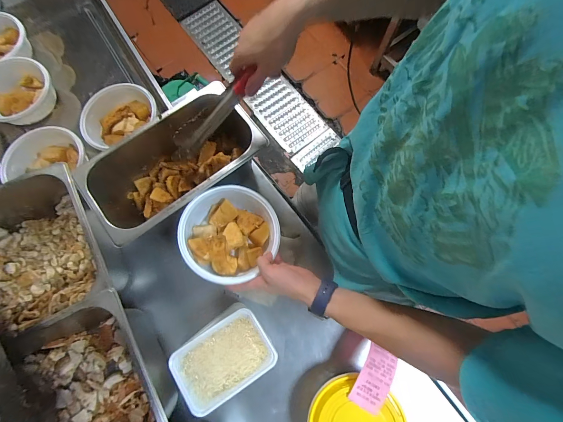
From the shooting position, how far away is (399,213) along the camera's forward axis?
0.289 meters

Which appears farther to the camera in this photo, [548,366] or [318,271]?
[318,271]

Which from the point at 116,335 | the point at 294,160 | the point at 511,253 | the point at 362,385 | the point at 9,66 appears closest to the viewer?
the point at 511,253

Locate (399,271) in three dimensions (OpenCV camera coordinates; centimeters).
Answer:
(14.2, 7.2, 33.5)

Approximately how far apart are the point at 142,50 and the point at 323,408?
194.0cm

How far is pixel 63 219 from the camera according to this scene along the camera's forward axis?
22.26 inches

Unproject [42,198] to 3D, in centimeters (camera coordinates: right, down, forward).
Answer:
(-48.0, -2.4, 55.9)

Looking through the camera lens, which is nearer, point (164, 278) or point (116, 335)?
point (116, 335)

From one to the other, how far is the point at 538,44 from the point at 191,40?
1944mm

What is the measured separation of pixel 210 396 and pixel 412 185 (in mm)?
469

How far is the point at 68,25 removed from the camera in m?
0.746

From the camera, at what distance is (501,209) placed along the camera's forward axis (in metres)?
0.187

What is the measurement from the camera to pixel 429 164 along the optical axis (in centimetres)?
24.1

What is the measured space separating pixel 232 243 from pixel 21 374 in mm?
449

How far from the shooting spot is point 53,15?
739mm

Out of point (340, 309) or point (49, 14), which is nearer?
point (340, 309)

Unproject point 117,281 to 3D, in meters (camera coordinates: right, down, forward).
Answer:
(-0.333, 0.143, 0.565)

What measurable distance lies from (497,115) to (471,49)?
0.048 m

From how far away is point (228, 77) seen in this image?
5.438 feet

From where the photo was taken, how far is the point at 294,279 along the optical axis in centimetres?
43.3

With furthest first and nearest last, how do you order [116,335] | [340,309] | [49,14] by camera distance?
1. [49,14]
2. [116,335]
3. [340,309]

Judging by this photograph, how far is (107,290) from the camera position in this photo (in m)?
0.444

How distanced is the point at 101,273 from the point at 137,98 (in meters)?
0.435
